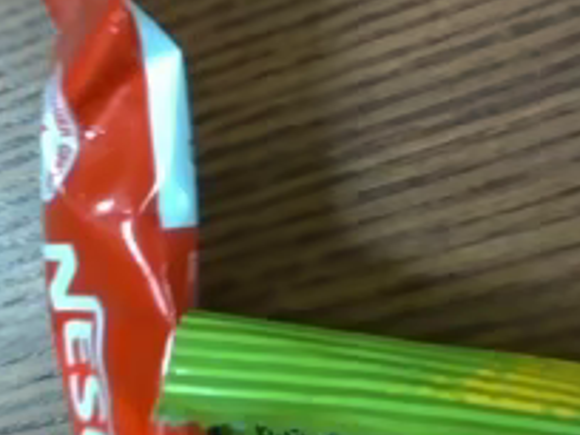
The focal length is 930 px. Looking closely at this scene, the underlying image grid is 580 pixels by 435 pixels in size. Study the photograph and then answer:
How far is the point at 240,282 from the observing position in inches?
4.39

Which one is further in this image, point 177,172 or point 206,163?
point 206,163

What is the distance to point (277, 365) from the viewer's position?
0.267 feet

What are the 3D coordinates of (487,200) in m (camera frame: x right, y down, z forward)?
(0.021, -0.002, 0.106)

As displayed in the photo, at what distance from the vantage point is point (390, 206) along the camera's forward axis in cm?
10.8

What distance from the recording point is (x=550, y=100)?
10.4cm

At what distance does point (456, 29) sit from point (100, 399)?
0.182 feet

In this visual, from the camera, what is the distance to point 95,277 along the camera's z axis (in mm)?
85

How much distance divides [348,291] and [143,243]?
0.03 metres

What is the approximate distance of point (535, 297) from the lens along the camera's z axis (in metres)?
0.11

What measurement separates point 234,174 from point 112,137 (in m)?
0.03

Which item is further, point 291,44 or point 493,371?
point 291,44

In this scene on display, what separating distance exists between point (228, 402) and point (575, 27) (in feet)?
0.18

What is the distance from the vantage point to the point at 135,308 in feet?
0.27

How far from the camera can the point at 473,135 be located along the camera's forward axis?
0.11 meters

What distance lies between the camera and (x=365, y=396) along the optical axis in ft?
0.26

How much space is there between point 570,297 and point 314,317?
2.8 cm

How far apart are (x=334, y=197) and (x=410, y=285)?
0.01 meters

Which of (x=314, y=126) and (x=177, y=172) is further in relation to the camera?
(x=314, y=126)

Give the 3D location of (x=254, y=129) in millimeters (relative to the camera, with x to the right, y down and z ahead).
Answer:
(-4, -10, 110)

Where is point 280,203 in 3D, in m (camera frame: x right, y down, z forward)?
(-0.001, -0.002, 0.110)
